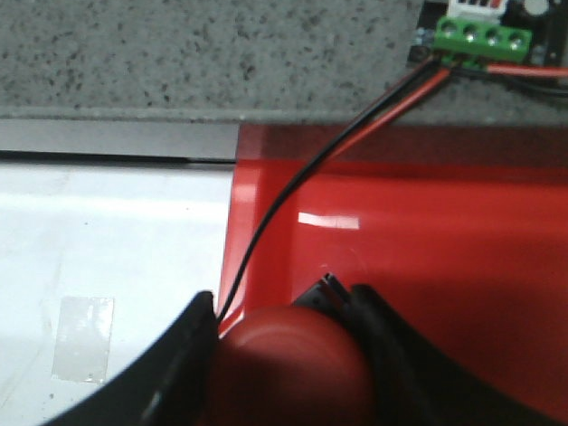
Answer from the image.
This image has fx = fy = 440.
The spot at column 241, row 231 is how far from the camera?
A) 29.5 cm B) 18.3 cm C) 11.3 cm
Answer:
B)
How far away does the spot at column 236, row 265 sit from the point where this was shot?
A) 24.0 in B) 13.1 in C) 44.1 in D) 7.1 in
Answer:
D)
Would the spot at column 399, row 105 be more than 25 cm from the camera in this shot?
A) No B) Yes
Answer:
A)
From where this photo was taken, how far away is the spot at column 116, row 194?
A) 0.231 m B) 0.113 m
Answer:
A)
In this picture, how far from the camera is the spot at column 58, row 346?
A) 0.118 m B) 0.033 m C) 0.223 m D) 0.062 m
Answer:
C)
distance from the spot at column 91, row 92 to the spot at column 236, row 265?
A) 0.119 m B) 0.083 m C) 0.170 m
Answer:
B)
